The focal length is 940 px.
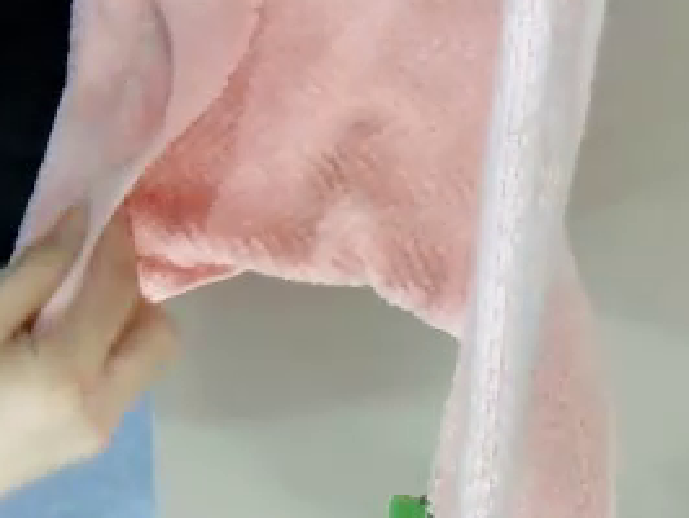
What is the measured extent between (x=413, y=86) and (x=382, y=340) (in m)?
0.147

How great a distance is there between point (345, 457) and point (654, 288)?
0.215 meters

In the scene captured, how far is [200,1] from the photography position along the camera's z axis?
53.7cm

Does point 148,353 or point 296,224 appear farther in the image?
point 296,224

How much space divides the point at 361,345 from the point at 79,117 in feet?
0.714

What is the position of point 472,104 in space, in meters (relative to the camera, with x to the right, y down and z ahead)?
(0.068, -0.084, 0.500)

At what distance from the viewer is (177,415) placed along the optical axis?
61.3 cm

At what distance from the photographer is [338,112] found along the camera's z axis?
0.530 meters

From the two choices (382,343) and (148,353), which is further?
(382,343)

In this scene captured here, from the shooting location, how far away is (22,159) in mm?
549

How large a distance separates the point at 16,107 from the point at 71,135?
0.124 feet

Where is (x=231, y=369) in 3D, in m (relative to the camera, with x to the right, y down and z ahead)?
(-0.072, 0.069, 0.589)

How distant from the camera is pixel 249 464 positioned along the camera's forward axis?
0.598 metres

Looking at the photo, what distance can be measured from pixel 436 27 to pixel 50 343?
0.261m

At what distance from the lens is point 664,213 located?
47.0 cm

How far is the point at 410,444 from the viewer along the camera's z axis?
550mm

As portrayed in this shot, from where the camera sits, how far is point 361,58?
1.702 feet

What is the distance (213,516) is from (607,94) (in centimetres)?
37.5

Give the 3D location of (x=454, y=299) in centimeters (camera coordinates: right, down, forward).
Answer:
(6.1, 2.2, 51.9)

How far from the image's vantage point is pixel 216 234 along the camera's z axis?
1.835ft
